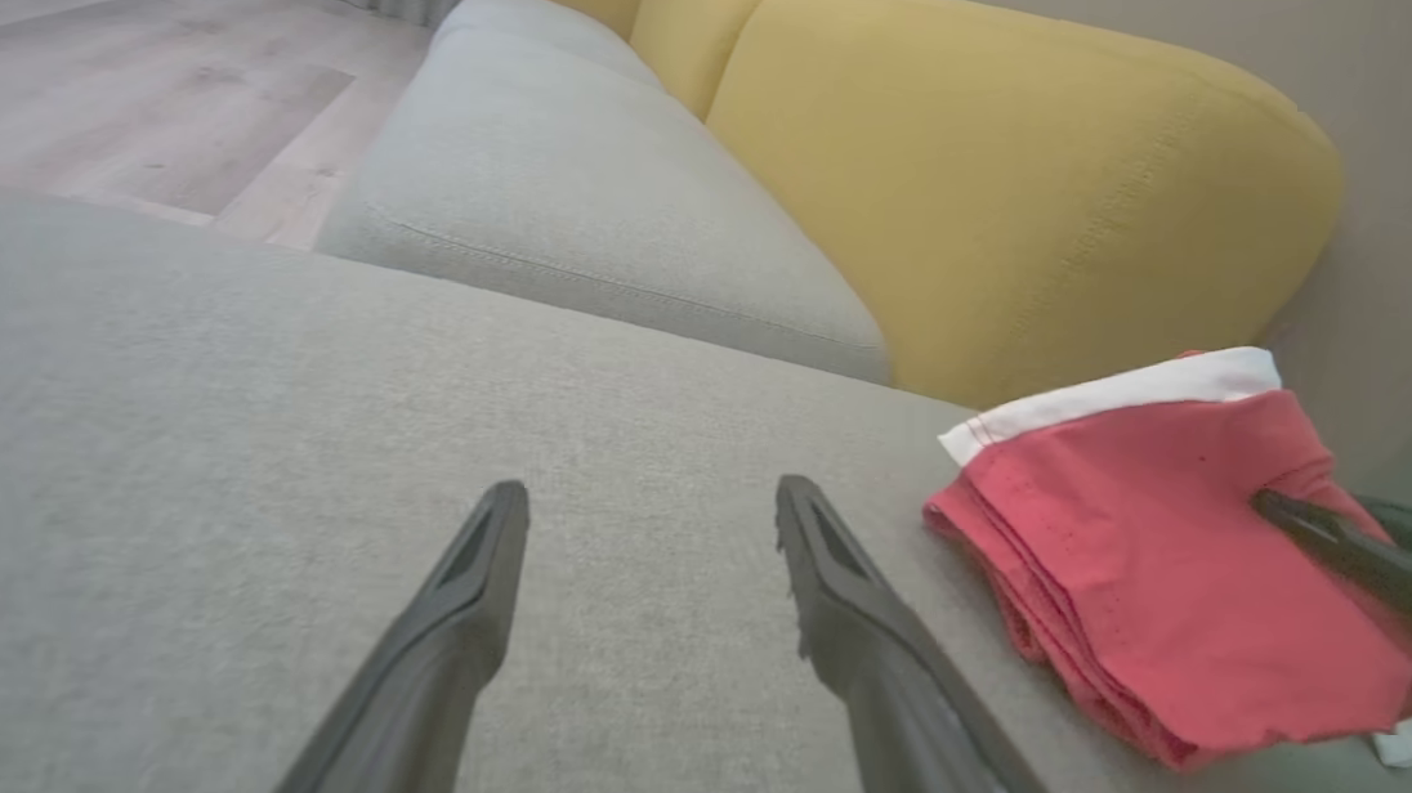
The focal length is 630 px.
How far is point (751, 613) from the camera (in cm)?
21.8
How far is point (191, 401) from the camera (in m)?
0.211
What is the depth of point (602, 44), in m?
1.762
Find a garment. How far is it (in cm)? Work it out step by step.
Location: (1163, 570)
Edges: (1125, 408), (1217, 756)
Size in pixels = √((1217 - 1125)² + (756 - 408)²) = 360 px
Real size ≈ 12.5 cm
Distance from the camera = focal length × real size / size in pixels = 630 × 12.5 / 360 = 21.9 cm
